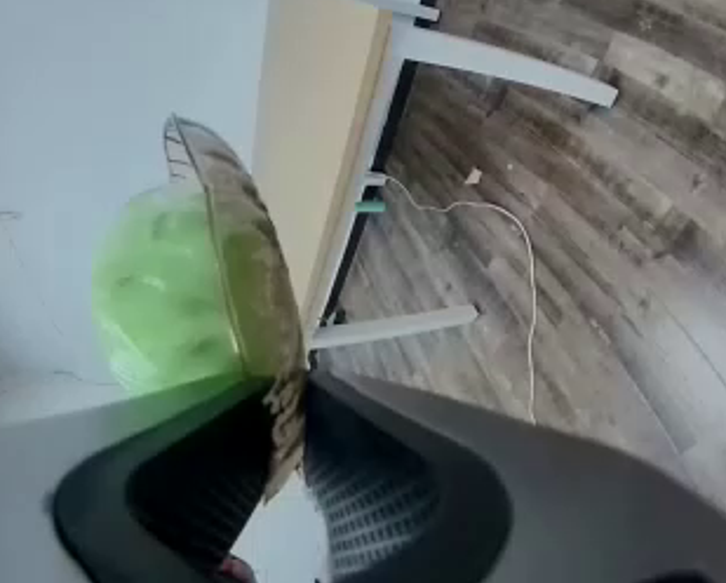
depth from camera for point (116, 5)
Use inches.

31.2 in

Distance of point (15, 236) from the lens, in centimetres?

133.0 cm

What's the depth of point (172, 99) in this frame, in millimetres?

1172 mm

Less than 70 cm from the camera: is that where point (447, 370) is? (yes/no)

no

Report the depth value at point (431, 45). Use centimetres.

50.7 cm

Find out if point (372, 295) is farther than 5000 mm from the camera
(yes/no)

no

